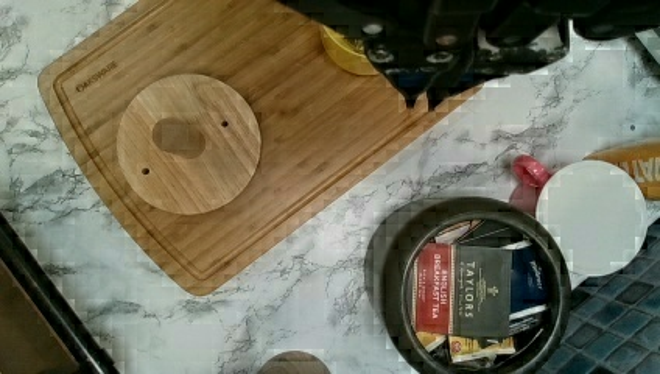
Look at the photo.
the point at (x=45, y=28) distance to camera	0.53 m
the bamboo cutting board located at (x=299, y=134) distance from viewpoint	0.52 m
straight-line distance the point at (x=436, y=131) to the bamboo cutting board located at (x=299, y=134)	0.16 m
depth at the point at (x=304, y=306)	0.53 m
range delta the point at (x=436, y=131) minus the point at (x=487, y=264)	0.14 m
